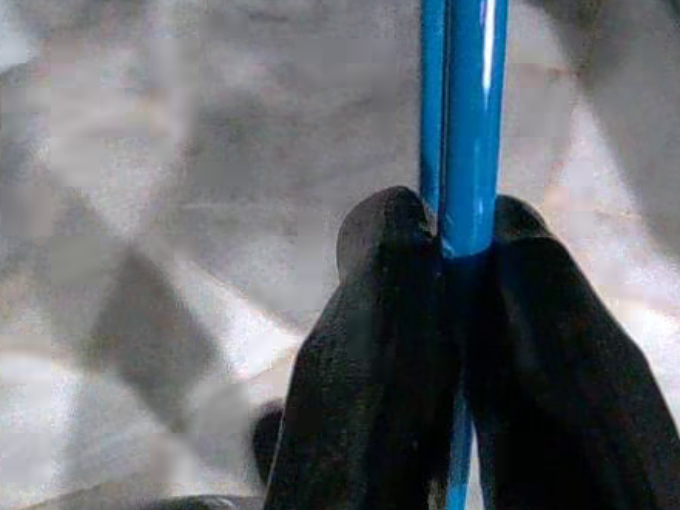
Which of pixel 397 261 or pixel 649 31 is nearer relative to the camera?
pixel 397 261

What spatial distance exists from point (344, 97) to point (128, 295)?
1.067ft

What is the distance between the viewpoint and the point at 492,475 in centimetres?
7.2

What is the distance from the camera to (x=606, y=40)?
2.396 ft

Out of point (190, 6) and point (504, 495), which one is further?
point (190, 6)

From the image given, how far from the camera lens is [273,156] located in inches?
28.37

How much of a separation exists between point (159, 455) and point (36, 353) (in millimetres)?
171

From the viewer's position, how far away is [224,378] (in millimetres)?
685

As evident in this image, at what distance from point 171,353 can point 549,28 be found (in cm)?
58.6

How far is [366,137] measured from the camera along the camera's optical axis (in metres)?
0.72

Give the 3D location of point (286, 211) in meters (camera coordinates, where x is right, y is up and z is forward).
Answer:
(-0.059, 0.049, 0.708)

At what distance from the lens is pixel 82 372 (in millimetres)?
690

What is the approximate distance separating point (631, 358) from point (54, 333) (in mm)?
719

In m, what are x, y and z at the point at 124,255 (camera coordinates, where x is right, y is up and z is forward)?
(-0.234, 0.002, 0.709)

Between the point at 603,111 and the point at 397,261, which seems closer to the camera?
the point at 397,261

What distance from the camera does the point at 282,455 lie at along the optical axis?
2.49 inches

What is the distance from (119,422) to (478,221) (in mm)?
674

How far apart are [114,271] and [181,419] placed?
174 millimetres

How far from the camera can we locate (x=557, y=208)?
2.249 ft

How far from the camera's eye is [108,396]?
2.244 ft

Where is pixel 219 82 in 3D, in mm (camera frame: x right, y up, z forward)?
(-141, 204, 740)
